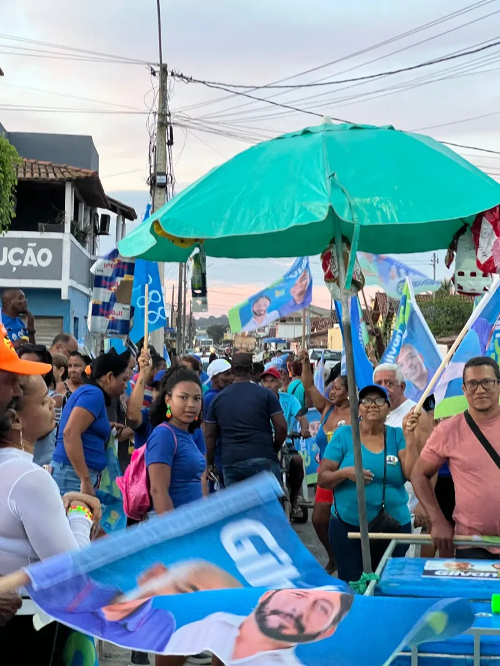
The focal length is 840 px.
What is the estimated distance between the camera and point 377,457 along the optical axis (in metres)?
5.50

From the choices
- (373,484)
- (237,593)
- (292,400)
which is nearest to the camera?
(237,593)

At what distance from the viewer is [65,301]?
2422 centimetres

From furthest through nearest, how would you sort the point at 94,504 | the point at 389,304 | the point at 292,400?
the point at 389,304
the point at 292,400
the point at 94,504

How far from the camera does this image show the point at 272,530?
2695 millimetres

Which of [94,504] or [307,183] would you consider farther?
[307,183]

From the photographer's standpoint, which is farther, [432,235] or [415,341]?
[415,341]

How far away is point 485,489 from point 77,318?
74.8 ft

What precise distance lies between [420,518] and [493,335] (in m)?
1.62

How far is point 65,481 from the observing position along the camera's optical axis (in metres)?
5.93

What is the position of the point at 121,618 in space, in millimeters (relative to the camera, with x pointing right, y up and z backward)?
(-369, -820, -2412)

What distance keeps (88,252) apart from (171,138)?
258 inches

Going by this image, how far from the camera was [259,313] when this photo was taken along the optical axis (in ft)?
42.9

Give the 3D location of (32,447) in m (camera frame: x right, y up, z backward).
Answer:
(-0.83, -0.43, -3.19)

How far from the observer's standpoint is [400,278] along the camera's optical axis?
1141cm

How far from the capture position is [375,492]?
550cm

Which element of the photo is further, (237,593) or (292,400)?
(292,400)

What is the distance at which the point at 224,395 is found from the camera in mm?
7477

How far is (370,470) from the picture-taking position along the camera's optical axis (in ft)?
17.9

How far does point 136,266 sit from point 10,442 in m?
7.88

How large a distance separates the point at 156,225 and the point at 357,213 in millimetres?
1107

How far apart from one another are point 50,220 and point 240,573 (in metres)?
24.3

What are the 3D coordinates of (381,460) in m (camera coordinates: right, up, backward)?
(0.86, -0.84, -5.49)
